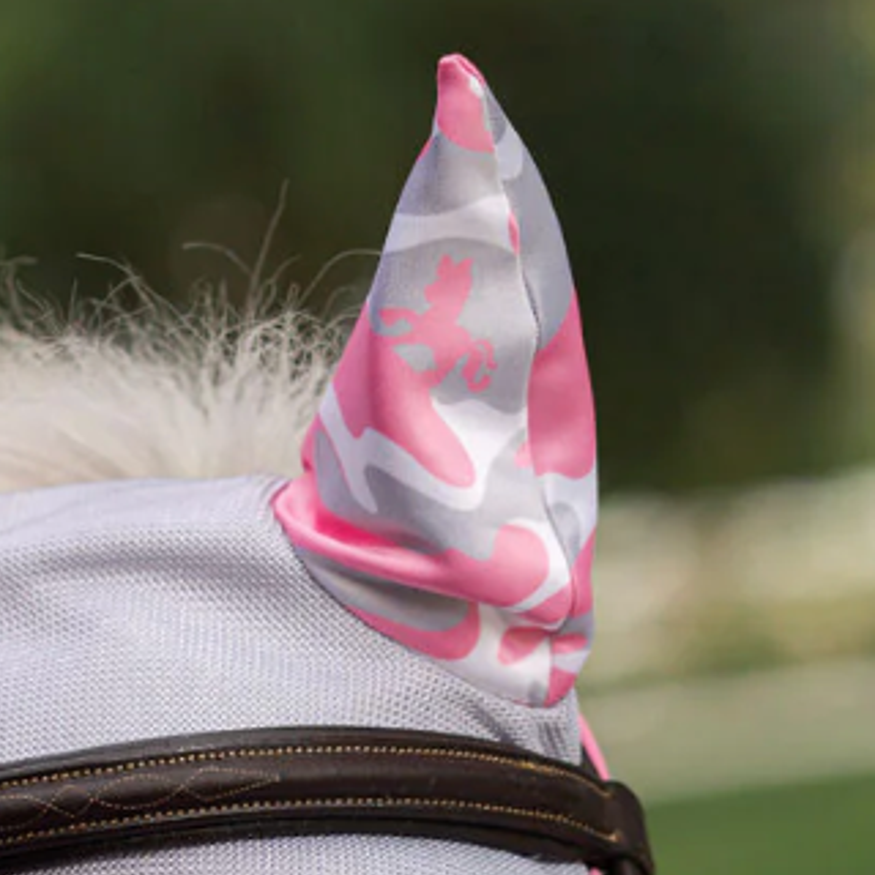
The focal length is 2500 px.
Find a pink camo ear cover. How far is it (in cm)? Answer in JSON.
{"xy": [463, 425], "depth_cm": 60.3}
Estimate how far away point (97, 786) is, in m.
0.621
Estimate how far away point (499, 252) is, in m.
0.580
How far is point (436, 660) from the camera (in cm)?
64.7
